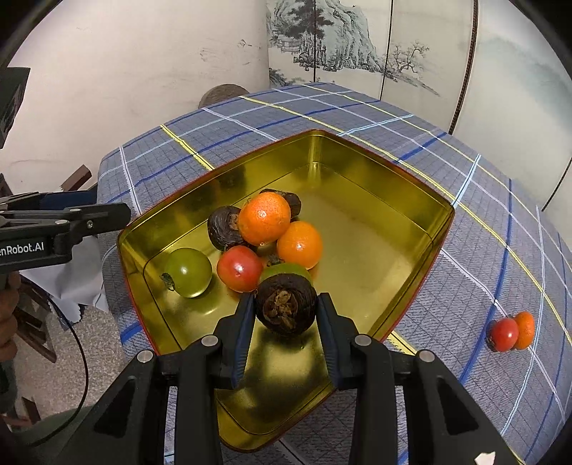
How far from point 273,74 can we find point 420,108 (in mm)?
1221

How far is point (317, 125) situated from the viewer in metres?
0.34

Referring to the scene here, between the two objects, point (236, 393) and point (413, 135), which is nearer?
point (236, 393)

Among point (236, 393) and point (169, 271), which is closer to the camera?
point (236, 393)

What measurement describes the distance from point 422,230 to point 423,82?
90.1cm

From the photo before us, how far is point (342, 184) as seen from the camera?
0.24 meters

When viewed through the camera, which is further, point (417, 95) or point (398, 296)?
point (417, 95)

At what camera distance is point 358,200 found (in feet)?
0.72

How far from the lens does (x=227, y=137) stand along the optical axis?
0.32m

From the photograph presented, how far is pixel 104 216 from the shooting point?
10.3cm

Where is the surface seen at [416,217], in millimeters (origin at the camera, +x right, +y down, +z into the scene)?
(135, -26, 193)

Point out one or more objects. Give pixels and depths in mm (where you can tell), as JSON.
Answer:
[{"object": "dark brown fruit", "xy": [285, 304], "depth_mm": 106}, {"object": "green tomato", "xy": [188, 271], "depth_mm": 140}, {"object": "red tomato", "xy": [239, 268], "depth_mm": 146}, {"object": "small orange", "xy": [525, 329]}, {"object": "gold tin tray", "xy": [400, 186], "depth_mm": 190}]

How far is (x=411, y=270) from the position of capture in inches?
6.68

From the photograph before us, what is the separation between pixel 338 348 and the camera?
7.4 centimetres

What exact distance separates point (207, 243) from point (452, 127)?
0.92m

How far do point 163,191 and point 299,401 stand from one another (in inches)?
10.45

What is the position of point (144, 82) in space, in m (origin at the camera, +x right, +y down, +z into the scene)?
(-0.929, -1.070, 0.943)

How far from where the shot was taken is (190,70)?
1086 millimetres
